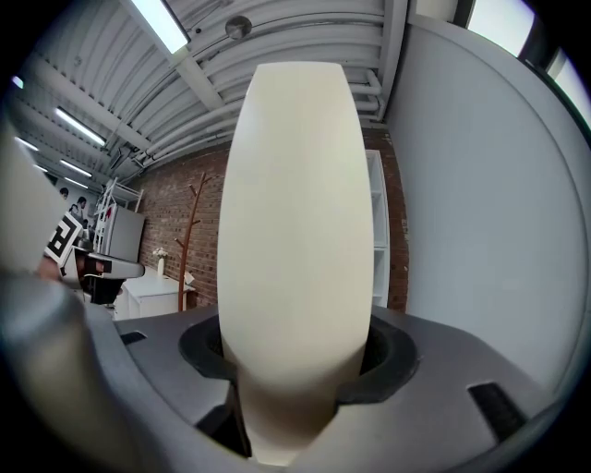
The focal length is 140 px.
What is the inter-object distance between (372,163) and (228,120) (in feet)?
5.07

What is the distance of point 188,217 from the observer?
1.39 metres

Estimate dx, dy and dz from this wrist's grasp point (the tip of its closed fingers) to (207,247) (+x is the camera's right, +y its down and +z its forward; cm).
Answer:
(-88.6, 8.2, 114.6)

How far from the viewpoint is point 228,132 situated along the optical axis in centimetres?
135.1

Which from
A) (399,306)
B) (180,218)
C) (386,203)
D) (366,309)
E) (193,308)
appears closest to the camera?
(366,309)

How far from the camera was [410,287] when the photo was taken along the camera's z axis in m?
0.84

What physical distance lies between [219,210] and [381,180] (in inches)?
56.09

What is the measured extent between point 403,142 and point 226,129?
189.3 cm

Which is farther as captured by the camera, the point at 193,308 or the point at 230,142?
the point at 230,142

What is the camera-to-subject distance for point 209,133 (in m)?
1.37

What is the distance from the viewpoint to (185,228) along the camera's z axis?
1.37 m

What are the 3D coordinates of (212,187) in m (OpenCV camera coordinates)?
(-0.949, -0.515, 1.401)

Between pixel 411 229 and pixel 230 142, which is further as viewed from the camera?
pixel 230 142

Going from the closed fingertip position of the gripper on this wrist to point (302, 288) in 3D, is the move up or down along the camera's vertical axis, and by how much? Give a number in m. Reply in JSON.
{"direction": "up", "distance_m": 0.031}

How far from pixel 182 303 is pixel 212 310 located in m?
1.11

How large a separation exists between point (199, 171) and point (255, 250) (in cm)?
210.7

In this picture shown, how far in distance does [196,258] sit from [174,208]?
0.85 m

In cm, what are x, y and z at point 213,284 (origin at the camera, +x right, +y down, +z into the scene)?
(-78.1, 47.5, 116.1)

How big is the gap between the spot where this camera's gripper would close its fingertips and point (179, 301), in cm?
110.8

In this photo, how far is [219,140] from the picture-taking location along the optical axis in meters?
1.56

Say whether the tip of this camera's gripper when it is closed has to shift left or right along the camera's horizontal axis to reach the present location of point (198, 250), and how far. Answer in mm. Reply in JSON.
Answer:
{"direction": "left", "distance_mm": 1018}

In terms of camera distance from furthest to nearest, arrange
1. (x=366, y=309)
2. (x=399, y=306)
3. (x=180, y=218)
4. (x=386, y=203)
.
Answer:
(x=180, y=218) → (x=399, y=306) → (x=386, y=203) → (x=366, y=309)

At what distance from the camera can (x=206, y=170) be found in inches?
58.89

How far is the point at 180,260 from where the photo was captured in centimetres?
130.5

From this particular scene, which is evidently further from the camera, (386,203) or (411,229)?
(411,229)

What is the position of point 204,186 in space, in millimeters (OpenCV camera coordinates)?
(-1097, -564, 1440)

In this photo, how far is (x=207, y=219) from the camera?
1.32 m
